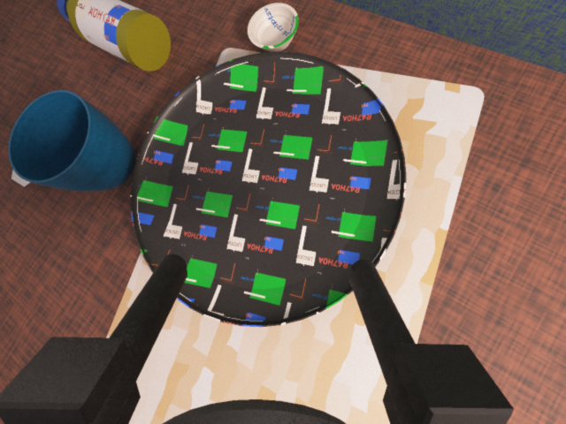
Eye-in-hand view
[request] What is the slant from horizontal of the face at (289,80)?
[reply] 21°
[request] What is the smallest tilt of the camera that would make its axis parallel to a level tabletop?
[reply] 74°
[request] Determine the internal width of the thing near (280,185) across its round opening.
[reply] 242 mm
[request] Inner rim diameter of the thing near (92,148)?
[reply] 81 mm
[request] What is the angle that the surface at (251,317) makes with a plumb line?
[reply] 51°
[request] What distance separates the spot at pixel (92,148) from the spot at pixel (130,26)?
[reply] 127 mm
